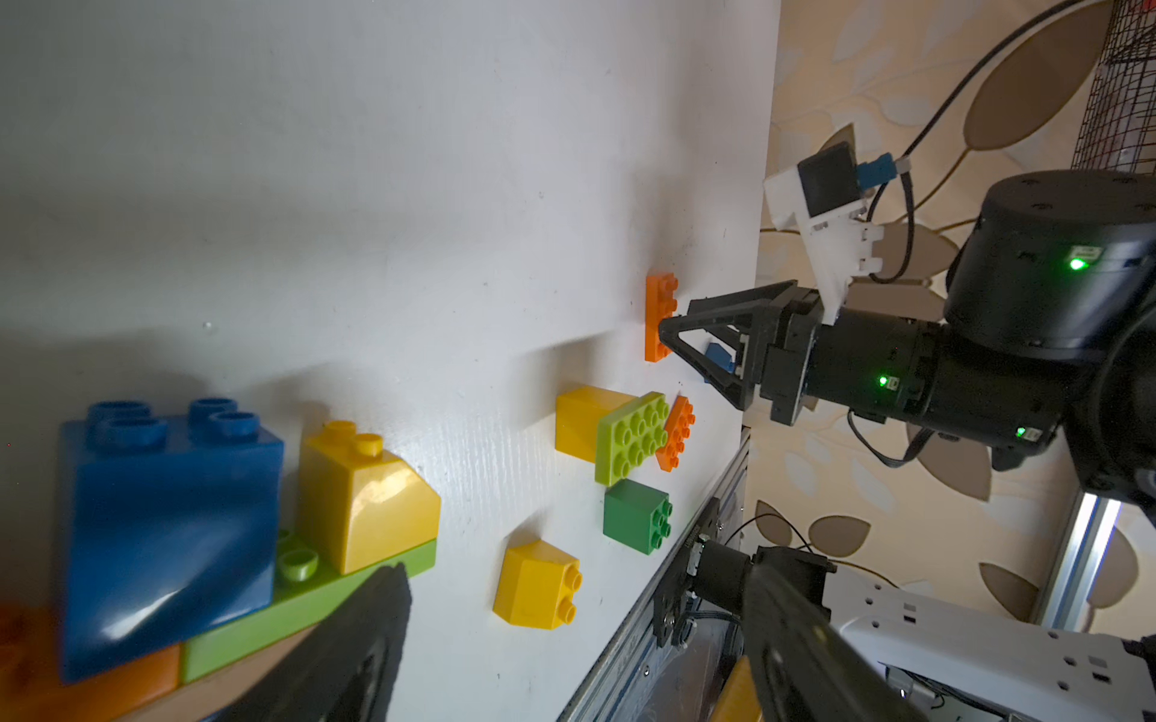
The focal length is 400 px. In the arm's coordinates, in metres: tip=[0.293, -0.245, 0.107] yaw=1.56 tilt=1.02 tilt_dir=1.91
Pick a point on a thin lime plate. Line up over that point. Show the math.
Thin lime plate: pixel (312, 594)
Going straight down, the gripper lands at: (420, 512)
Offset right in the image ~ -0.032 m
Offset up in the image ~ -0.007 m
Image right, in the arm's axes = (cos(yaw), sin(yaw)) = (cos(1.56), sin(1.56)) = (0.011, 1.000)
Image up, in the arm's axes = (-sin(yaw), cos(yaw)) = (-1.000, 0.011)
Move = offset right * image right + offset up * image up = -0.032 * (0.011, 1.000) + (-0.007) * (-1.000, 0.011) = (0.007, -0.032) m
Goal = tip + move = (0.293, -0.245) + (0.007, -0.032) = (0.300, -0.277) m
Length of the move = sqrt(0.007**2 + (-0.032)**2) = 0.033 m
Already lined up (within 0.02 m)? 0.033 >= 0.02, so no
